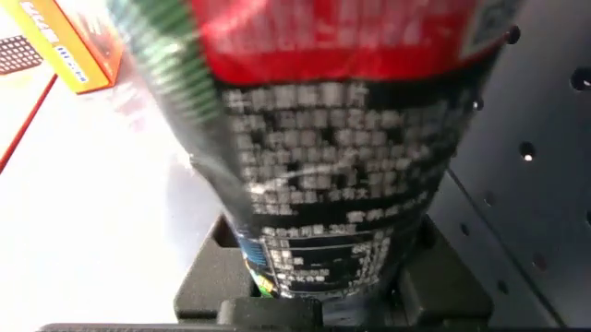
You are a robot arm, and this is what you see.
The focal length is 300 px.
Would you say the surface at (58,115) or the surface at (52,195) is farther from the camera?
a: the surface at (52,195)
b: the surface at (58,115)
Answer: b
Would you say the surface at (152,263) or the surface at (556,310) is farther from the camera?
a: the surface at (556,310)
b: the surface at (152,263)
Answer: b
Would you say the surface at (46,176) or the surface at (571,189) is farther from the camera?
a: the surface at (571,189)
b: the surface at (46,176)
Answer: b
